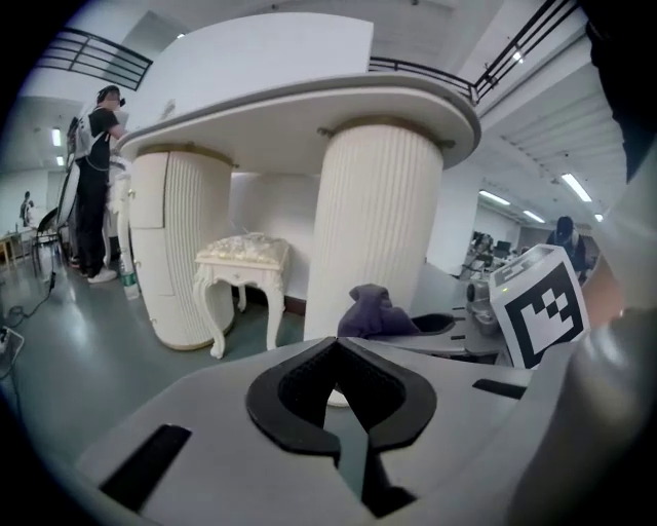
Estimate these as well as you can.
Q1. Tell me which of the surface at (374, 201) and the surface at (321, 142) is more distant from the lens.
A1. The surface at (321, 142).

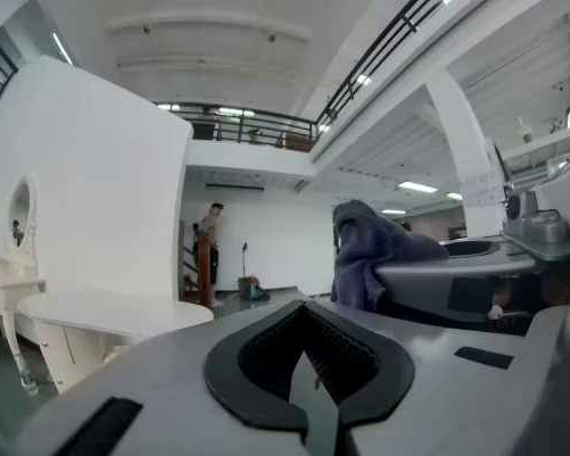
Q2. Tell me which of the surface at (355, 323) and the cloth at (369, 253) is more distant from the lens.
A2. The cloth at (369, 253).

